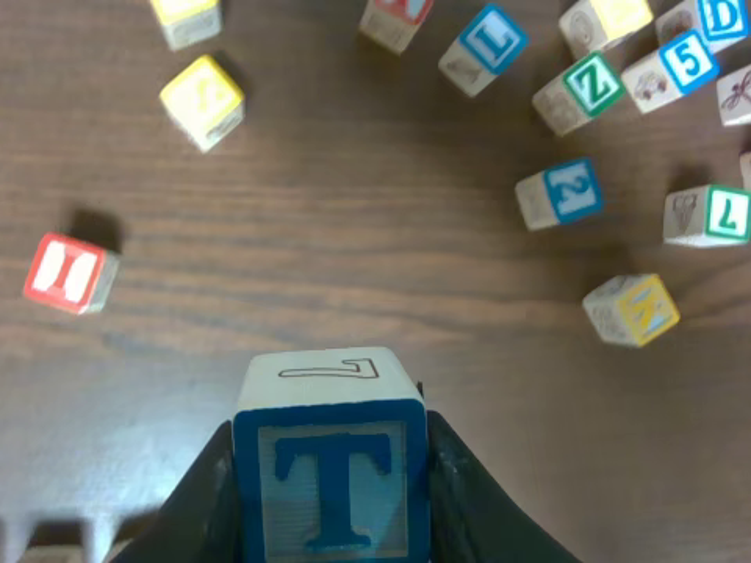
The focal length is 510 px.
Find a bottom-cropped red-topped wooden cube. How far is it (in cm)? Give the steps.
Position in the image: (72, 271)
Endpoints: (34, 263), (109, 288)
Span in pixels = √((109 - 34)² + (288 - 263)²) = 79 px
Physical span ≈ 3.6 cm
Depth = focal length · physical span / span in pixels = 510 · 3.6 / 79 = 23.2 cm
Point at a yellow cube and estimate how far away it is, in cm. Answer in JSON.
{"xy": [194, 28], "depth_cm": 26.7}
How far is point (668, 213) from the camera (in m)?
0.312
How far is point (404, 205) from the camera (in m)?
0.294
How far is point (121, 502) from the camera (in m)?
0.271
